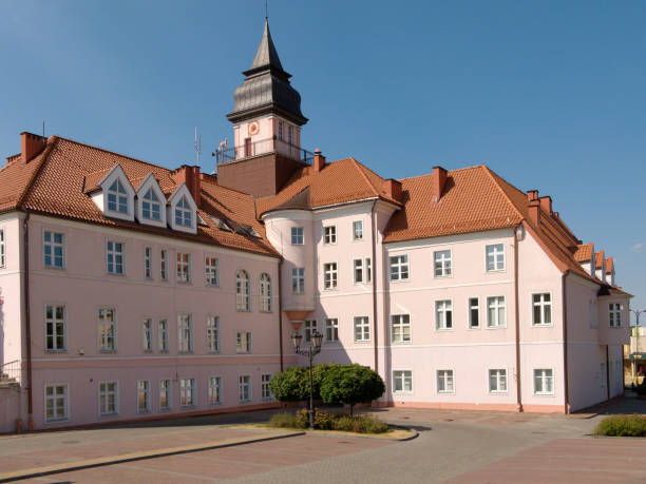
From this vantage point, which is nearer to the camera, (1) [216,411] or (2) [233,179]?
(1) [216,411]

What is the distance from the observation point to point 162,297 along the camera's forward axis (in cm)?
3475

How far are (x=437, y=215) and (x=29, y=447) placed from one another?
2490cm

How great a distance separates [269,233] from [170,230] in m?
9.00

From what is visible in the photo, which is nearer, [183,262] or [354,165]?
[183,262]

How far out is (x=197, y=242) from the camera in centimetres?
3659

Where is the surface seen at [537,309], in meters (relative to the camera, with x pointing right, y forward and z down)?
(10.81, 36.34, 3.40)

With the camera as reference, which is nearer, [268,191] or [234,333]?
[234,333]

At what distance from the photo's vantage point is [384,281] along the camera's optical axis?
4062cm

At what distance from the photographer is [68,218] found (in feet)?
99.0

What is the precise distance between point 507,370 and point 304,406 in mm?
11904

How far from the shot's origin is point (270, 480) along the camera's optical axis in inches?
673

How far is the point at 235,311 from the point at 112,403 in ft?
30.7

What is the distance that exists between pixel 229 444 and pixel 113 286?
11954mm

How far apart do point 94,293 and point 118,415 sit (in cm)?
551

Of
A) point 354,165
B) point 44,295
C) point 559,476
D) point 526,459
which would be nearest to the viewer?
point 559,476

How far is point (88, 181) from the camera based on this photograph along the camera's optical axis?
110 ft

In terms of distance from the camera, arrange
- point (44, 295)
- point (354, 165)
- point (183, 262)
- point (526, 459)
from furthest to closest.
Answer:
point (354, 165) → point (183, 262) → point (44, 295) → point (526, 459)

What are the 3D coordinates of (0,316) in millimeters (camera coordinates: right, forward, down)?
(-12902, 28891, 2998)

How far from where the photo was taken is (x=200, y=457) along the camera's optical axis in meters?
20.8

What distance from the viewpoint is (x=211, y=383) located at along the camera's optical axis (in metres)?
37.3

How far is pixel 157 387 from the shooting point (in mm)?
33969

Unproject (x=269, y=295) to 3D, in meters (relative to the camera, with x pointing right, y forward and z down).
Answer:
(-3.11, 42.06, 3.14)
